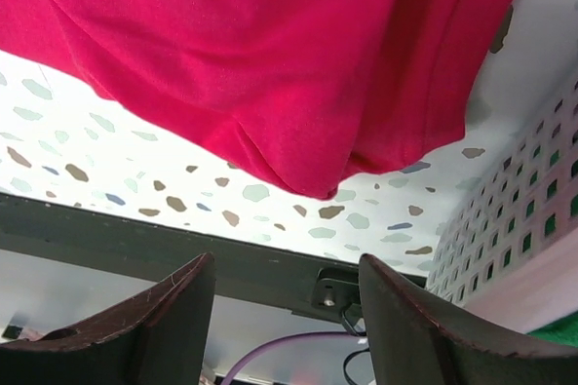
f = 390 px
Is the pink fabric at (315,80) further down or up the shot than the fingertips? The pink fabric at (315,80) is further up in the shot.
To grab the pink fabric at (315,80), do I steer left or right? I'm going with right.
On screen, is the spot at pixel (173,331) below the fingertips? Yes.
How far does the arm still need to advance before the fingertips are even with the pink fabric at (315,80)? Around 5.3cm to go.
